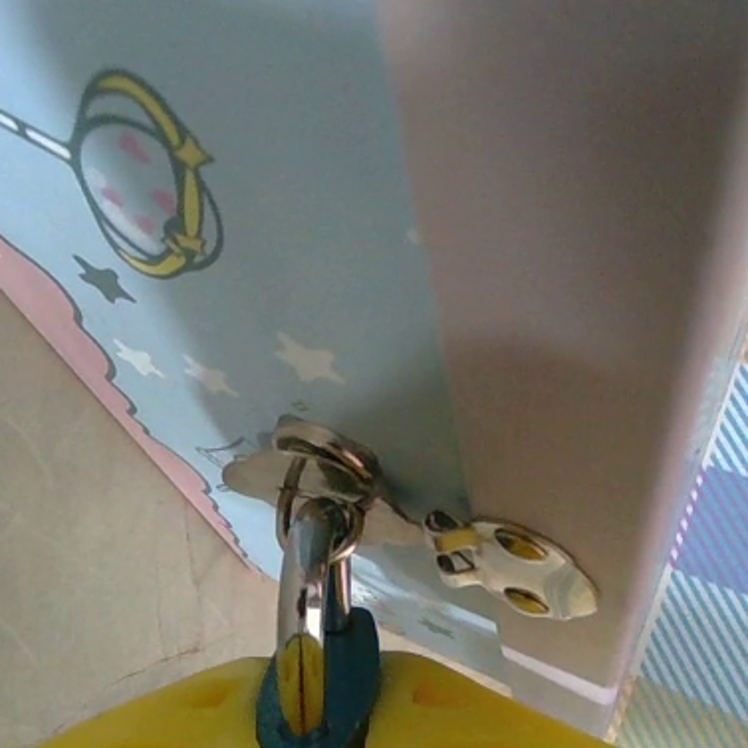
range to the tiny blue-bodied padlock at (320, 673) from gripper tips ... 23 mm
